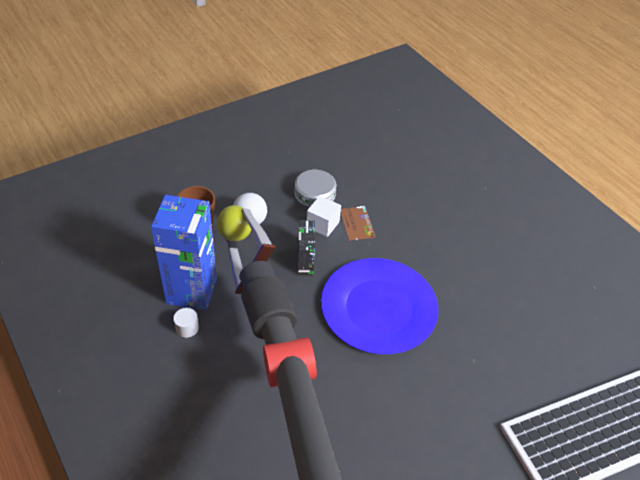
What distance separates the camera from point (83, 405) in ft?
3.478

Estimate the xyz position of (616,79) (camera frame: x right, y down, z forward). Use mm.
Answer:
(1288, -697, 2911)

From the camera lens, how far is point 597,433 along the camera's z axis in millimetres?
1059

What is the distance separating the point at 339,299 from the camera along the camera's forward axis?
1.212m

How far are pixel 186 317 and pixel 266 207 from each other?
0.286 metres

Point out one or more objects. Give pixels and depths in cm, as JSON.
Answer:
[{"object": "box", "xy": [306, 247], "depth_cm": 120.2}]

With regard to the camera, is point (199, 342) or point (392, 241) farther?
point (392, 241)

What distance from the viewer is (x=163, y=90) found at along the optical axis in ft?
8.813

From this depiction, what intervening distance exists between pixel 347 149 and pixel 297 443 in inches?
32.31

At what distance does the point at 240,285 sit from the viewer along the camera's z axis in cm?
114.3

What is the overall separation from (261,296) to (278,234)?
0.289 metres

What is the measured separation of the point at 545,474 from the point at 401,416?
9.06 inches

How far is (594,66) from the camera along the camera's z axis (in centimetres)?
296.8

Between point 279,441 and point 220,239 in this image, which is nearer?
point 279,441

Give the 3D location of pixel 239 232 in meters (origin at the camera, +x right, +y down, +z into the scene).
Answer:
(-0.141, -0.013, 1.178)

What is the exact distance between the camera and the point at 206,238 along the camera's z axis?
3.625ft

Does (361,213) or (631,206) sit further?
(631,206)

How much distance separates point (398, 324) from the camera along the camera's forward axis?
119.0 centimetres
